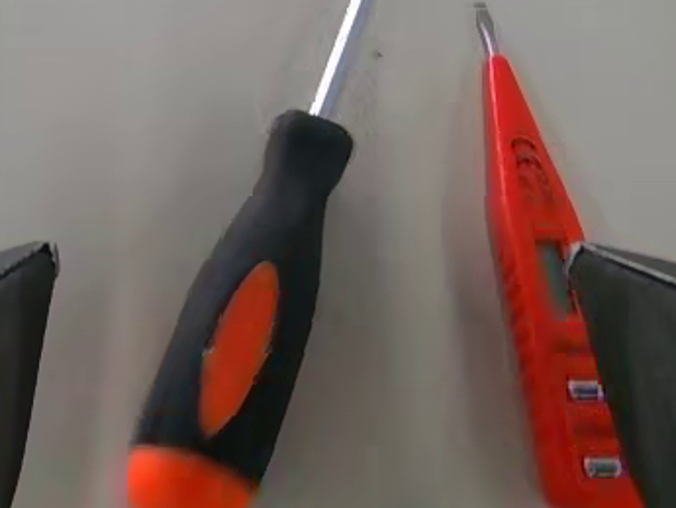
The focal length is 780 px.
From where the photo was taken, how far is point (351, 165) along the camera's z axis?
0.494 ft

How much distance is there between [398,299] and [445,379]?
16 mm

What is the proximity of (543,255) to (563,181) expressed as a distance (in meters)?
0.018

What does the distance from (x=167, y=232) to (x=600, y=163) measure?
86 millimetres

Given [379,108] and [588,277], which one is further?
[379,108]

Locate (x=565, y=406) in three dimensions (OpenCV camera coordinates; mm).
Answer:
(38, 26, 136)

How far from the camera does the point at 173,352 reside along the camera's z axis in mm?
127

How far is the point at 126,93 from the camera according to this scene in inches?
5.87

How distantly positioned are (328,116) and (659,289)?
0.082 metres

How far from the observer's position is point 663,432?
85 mm

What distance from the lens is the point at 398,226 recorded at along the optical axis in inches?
5.80

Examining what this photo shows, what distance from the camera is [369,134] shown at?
153 millimetres

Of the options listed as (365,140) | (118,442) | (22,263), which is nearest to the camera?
(22,263)

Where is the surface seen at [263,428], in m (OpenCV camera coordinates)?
(-0.012, 0.028, 0.126)

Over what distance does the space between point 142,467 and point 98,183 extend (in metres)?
0.053

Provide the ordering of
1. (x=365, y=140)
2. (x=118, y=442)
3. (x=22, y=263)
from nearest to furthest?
(x=22, y=263), (x=118, y=442), (x=365, y=140)

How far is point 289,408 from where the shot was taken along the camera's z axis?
0.431 feet

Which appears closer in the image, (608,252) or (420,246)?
(608,252)

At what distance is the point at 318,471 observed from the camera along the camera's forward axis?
127 mm

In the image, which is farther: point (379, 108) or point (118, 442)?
point (379, 108)

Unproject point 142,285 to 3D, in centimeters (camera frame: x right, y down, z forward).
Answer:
(-3.4, 0.5, 13.3)

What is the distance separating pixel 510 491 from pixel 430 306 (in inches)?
1.32

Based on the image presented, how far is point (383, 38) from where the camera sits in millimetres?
163
